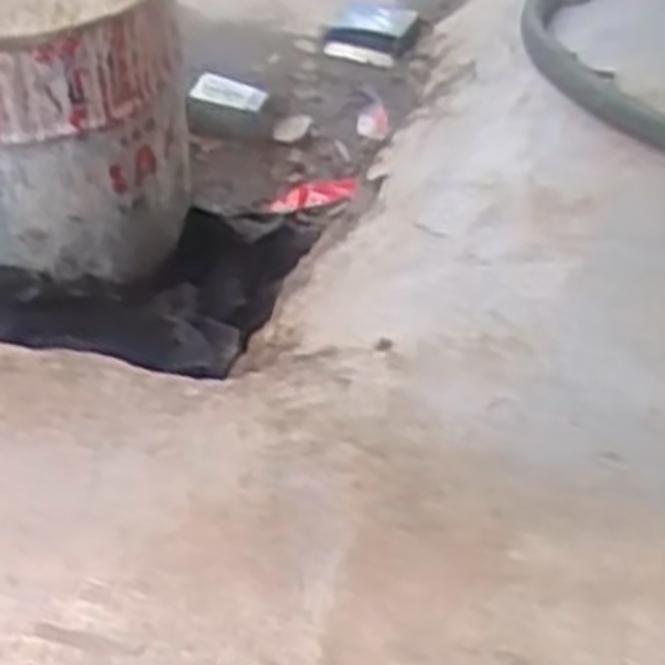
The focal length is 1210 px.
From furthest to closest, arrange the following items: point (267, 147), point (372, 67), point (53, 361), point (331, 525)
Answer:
point (372, 67), point (267, 147), point (53, 361), point (331, 525)

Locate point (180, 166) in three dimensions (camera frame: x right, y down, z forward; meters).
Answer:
(-0.147, -0.160, 1.170)

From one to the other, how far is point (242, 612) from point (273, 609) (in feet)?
0.058

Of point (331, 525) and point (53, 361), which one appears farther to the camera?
point (53, 361)

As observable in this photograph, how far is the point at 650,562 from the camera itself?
692 mm

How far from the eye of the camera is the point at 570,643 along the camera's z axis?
64.2cm

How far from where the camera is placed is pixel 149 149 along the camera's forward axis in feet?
3.682

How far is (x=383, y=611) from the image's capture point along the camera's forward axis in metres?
0.668

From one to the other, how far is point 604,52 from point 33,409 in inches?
29.79

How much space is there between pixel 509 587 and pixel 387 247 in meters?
0.481

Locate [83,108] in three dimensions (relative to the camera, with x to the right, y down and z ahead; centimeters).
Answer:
(-21.4, -19.3, 104.7)

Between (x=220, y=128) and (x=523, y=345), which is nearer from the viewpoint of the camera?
(x=523, y=345)

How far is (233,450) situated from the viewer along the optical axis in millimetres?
822

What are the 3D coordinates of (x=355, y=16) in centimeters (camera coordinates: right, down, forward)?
(3.7, -52.1, 200.4)

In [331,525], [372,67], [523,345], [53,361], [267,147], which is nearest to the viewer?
[331,525]

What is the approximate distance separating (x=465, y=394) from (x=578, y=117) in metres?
0.450

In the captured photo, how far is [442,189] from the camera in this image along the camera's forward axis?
113.6 cm

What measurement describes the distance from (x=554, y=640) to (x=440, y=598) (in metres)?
0.066

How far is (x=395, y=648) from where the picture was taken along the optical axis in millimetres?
645

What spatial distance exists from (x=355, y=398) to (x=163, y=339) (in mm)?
323

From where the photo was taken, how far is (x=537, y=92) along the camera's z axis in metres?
1.247

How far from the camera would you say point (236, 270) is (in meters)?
1.206

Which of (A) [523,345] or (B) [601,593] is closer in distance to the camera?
(B) [601,593]
